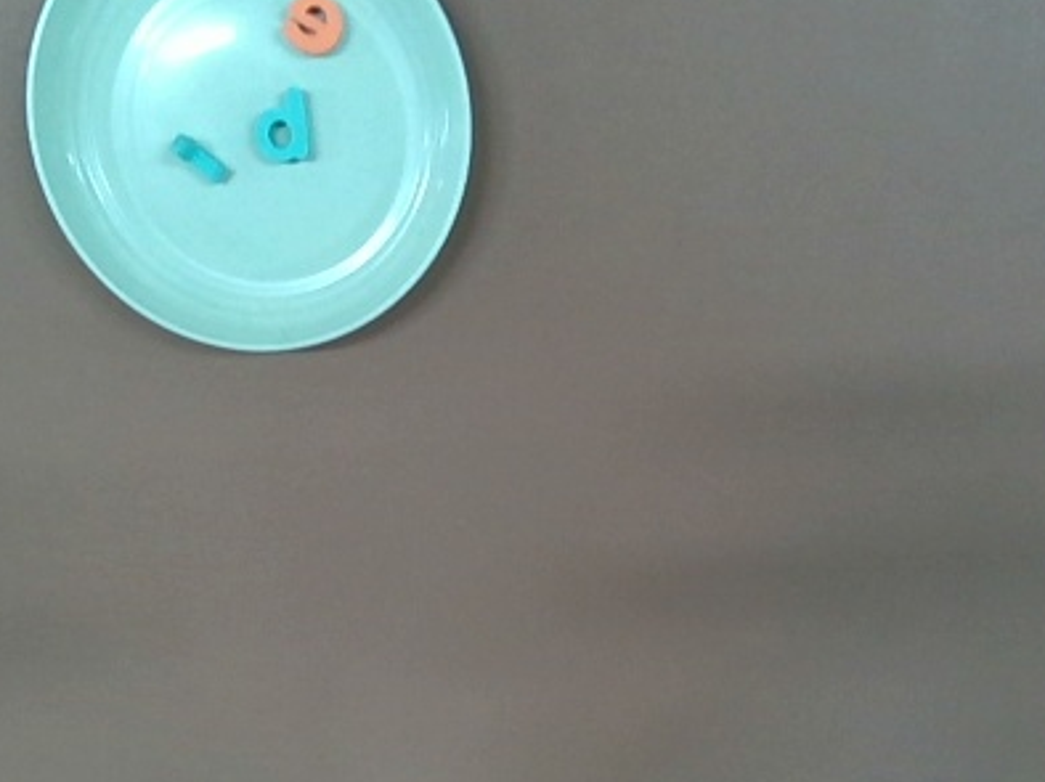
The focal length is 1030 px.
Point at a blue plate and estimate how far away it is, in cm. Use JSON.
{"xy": [168, 67], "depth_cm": 46.8}
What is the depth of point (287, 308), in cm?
50.0
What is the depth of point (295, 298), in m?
0.500
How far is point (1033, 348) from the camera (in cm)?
52.0
